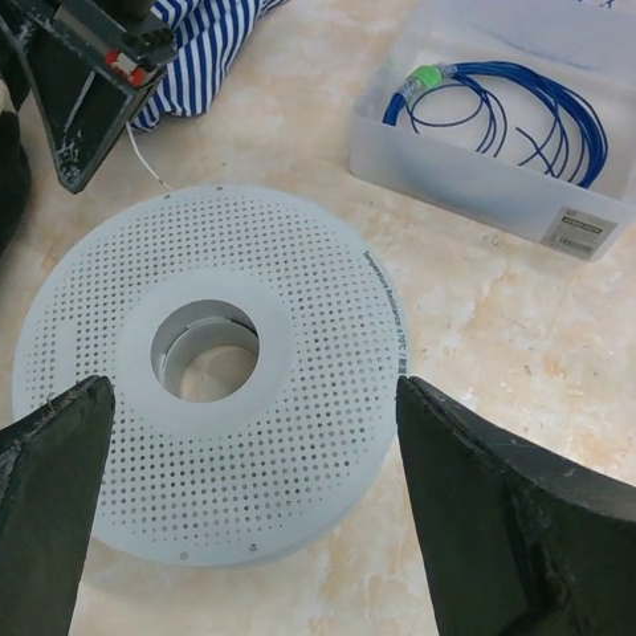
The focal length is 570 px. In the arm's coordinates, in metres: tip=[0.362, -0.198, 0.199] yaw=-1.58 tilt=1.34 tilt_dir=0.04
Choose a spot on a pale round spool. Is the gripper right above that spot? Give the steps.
Pale round spool: pixel (225, 265)
Going straight down, the gripper lands at: (303, 478)
Error right in the picture ≈ -0.036 m
Error up in the picture ≈ 0.111 m
Picture right, in the arm's axes = (cos(yaw), sin(yaw)) = (cos(-1.58), sin(-1.58)) = (-0.009, -1.000)
Picture up, in the arm's axes = (-sin(yaw), cos(yaw)) = (1.000, -0.009)
Move = error right × picture right + error up × picture up = -0.036 × (-0.009, -1.000) + 0.111 × (1.000, -0.009) = (0.111, 0.035) m
Goal = tip + move = (0.362, -0.198) + (0.111, 0.035) = (0.473, -0.163) m
Length of the move = √(0.111² + 0.035²) = 0.116 m
Lined up (within 0.02 m)? 0.116 ≥ 0.02, so no
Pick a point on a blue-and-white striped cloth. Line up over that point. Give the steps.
Blue-and-white striped cloth: pixel (225, 32)
Going straight down, the gripper lands at: (303, 478)
Error right in the picture ≈ -0.048 m
Error up in the picture ≈ 0.334 m
Picture right, in the arm's axes = (cos(yaw), sin(yaw)) = (cos(-1.58), sin(-1.58)) = (-0.009, -1.000)
Picture up, in the arm's axes = (-sin(yaw), cos(yaw)) = (1.000, -0.009)
Move = error right × picture right + error up × picture up = -0.048 × (-0.009, -1.000) + 0.334 × (1.000, -0.009) = (0.334, 0.045) m
Goal = tip + move = (0.362, -0.198) + (0.334, 0.045) = (0.696, -0.153) m
Length of the move = √(0.334² + 0.045²) = 0.337 m
Lined up to begin with (within 0.02 m)? 0.337 ≥ 0.02, so no
